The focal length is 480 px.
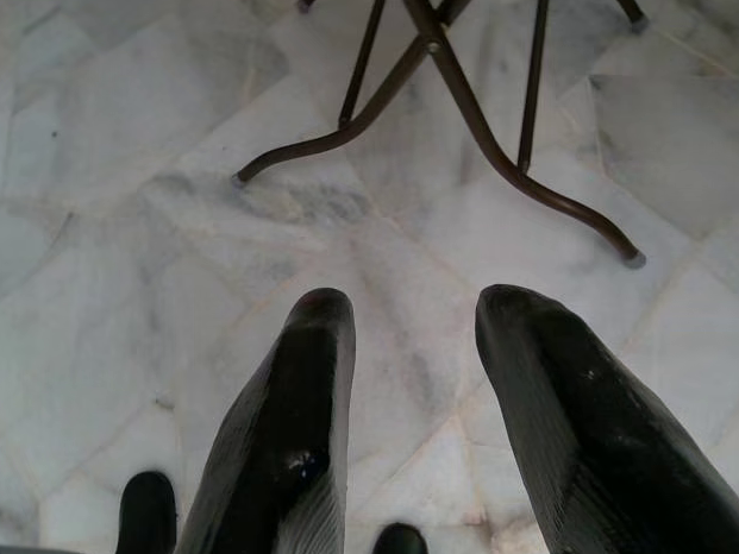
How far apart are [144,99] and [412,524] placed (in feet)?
2.83

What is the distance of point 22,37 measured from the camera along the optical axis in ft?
3.20

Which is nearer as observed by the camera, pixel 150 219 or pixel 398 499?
pixel 398 499

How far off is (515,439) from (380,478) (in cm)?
59.5

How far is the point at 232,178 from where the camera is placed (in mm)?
817

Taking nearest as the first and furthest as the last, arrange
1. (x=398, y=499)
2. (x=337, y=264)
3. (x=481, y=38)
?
(x=398, y=499) → (x=337, y=264) → (x=481, y=38)

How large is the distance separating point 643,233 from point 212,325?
2.234ft

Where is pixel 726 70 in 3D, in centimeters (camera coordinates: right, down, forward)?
(63.7, -36.9, 84.9)

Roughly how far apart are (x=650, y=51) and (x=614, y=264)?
0.45 meters

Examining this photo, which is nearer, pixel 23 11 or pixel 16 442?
pixel 16 442

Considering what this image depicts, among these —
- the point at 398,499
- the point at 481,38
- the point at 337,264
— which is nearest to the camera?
the point at 398,499

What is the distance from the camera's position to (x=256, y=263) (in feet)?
2.48

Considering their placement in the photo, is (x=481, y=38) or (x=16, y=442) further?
(x=481, y=38)

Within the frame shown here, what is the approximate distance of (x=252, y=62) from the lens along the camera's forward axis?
0.90 m

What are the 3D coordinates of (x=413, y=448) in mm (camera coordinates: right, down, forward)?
(58, 229, 642)

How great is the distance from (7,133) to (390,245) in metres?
0.77

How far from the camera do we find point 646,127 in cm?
82.3

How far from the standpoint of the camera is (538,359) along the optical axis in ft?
0.23

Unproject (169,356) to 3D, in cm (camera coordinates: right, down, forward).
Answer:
(-30.1, 11.8, 71.1)

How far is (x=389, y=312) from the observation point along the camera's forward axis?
712mm

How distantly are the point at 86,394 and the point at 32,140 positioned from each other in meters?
0.52

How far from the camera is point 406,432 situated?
65.0cm

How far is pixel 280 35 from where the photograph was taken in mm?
922
